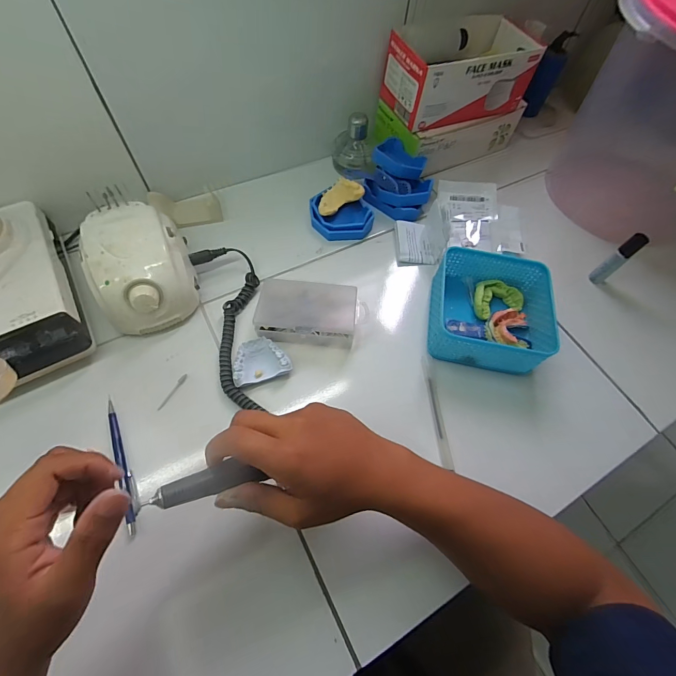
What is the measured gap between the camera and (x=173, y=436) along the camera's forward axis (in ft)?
1.244

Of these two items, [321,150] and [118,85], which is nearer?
[118,85]

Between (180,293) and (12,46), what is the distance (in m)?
0.304

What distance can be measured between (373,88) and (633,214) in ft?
1.617

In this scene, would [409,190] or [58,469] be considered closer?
[58,469]

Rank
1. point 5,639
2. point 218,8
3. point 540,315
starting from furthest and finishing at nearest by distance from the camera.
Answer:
point 218,8
point 540,315
point 5,639

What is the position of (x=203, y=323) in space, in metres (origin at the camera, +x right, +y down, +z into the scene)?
(-0.167, -0.018, 0.441)

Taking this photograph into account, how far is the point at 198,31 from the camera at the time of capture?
19.44 inches

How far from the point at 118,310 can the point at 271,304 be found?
165 millimetres

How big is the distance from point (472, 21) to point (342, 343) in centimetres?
53.4

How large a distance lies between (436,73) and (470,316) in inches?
12.23

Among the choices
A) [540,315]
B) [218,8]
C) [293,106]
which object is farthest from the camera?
[293,106]

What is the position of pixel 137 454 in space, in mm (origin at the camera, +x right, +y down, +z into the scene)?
(-204, 118, 369)

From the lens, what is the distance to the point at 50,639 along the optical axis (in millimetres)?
214

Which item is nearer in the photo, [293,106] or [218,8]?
[218,8]

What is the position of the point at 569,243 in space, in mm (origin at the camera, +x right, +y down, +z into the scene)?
(364, -150, 545)

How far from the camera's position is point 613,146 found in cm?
52.9

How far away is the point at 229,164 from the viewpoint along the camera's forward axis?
62.0cm

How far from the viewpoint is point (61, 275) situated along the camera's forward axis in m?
0.398

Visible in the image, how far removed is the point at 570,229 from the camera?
53.8cm

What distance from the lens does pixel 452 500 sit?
277 mm

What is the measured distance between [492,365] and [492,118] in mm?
397

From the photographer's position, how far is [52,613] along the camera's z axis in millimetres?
204
